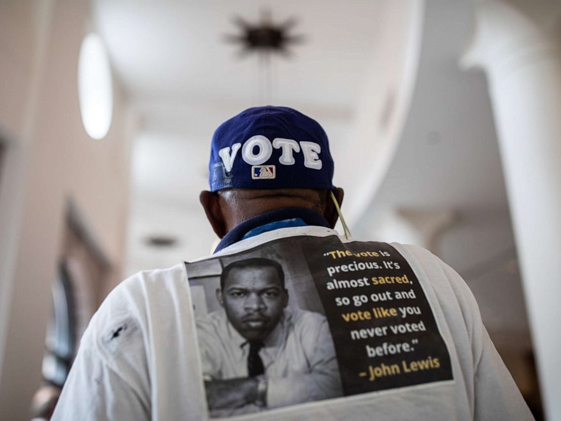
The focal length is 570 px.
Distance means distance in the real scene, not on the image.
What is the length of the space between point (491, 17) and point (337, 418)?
3.92 m

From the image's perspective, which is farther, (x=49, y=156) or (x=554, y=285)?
(x=49, y=156)

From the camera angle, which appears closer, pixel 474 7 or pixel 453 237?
pixel 474 7

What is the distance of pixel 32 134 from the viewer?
5.17m

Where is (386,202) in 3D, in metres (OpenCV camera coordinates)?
(1.50, -0.12, 8.06)

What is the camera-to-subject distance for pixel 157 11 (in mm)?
7845

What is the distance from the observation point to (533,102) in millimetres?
3785

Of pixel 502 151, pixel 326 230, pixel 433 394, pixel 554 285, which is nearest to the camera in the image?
pixel 433 394

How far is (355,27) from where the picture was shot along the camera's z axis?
823 centimetres

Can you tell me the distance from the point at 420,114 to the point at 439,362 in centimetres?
502

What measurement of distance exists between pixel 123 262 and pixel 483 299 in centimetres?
835

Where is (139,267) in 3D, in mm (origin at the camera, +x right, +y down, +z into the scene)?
(-4954, 1987, 19939)

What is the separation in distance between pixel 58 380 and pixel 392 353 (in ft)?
25.8

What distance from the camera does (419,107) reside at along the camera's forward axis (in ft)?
18.6

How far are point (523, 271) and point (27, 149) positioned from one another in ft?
13.8

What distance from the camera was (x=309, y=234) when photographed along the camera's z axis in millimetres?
1161

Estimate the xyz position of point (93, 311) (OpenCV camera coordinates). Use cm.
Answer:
(-295, 159, 897)

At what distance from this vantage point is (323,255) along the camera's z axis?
43.7 inches

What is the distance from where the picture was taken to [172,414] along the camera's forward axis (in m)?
0.91

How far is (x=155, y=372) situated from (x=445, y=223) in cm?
792

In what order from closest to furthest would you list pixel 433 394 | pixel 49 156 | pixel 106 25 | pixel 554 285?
pixel 433 394
pixel 554 285
pixel 49 156
pixel 106 25

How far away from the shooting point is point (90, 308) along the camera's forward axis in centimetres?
881

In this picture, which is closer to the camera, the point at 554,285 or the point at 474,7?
the point at 554,285
